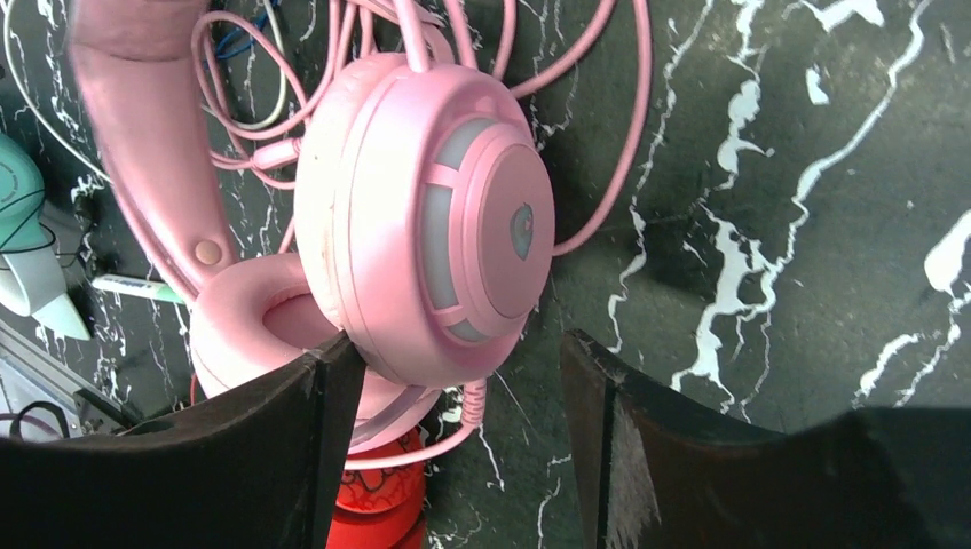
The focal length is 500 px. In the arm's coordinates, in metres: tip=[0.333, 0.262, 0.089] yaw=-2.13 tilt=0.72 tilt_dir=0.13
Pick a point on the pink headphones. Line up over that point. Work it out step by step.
Pink headphones: pixel (423, 222)
Going straight down, the gripper lands at: (460, 338)
Offset right in the image ≈ 0.002 m
Offset up in the image ≈ 0.039 m
Image right, in the arm's axes = (cos(yaw), sin(yaw)) = (cos(-2.13), sin(-2.13)) = (-0.531, -0.848)
Image up, in the arm's axes = (-sin(yaw), cos(yaw)) = (0.848, -0.531)
Move = offset right × image right + offset up × image up = 0.002 × (-0.531, -0.848) + 0.039 × (0.848, -0.531) = (0.032, -0.022) m
Target = tip + move = (0.333, 0.262) + (0.032, -0.022) = (0.365, 0.240) m
Distance to move = √(0.032² + (-0.022)²) = 0.039 m
Lined up already (within 0.02 m)? 0.039 ≥ 0.02, so no
